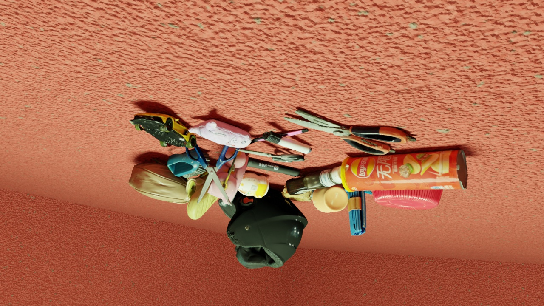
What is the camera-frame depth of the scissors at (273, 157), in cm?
79.1
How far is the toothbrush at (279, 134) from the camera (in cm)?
73.5
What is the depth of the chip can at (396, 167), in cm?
72.6
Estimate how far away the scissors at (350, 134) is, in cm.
64.5
